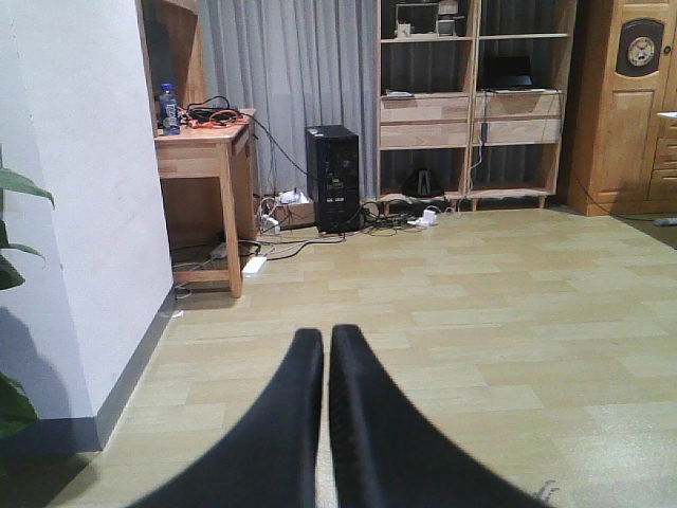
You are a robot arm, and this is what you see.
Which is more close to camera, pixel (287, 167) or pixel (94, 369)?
pixel (94, 369)
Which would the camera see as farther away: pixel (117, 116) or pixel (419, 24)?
pixel (419, 24)
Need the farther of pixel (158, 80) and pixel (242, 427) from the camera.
pixel (158, 80)
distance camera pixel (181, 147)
2.16 m
